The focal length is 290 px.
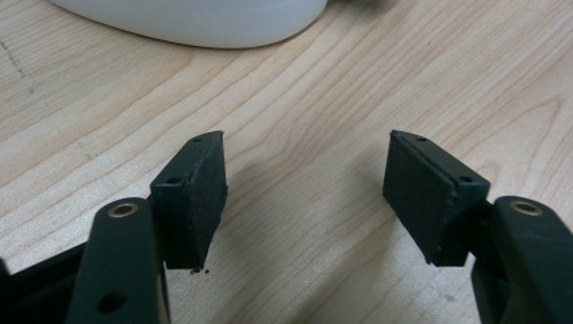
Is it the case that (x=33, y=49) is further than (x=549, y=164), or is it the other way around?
(x=33, y=49)

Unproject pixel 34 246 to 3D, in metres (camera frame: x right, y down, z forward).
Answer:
(-0.084, 0.028, 0.097)

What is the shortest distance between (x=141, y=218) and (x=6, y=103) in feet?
0.36

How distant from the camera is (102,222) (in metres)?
0.06

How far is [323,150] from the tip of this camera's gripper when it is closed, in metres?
0.009

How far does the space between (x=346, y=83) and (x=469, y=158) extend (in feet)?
0.19

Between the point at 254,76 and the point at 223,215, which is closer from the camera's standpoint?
the point at 223,215

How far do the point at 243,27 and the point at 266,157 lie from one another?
6.2 centimetres

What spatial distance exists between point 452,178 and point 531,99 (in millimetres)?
97

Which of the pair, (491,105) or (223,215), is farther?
(491,105)

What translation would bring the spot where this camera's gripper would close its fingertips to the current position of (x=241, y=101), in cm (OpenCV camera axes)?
(-2.9, -2.8, 1.3)

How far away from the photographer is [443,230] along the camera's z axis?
0.07m

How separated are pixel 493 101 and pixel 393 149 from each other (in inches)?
2.81

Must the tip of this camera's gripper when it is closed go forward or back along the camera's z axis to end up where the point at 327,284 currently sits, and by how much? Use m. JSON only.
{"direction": "back", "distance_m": 0.017}

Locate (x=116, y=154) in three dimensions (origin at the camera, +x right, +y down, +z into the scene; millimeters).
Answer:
(-66, -3, 113)

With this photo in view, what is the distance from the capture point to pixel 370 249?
0.325 feet

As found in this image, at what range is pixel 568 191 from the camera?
10.9cm

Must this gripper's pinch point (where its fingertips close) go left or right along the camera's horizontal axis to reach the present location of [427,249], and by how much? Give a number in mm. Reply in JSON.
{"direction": "right", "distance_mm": 27}

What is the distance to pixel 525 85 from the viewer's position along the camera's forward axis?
0.13 m

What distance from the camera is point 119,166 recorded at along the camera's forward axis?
0.11 meters

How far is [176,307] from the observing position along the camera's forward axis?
9.0cm

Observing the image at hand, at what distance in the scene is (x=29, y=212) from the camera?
103 mm

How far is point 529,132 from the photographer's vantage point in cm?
12.0

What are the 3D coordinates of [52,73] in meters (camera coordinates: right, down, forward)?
(-0.105, -0.040, 0.130)

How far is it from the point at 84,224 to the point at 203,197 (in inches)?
2.20
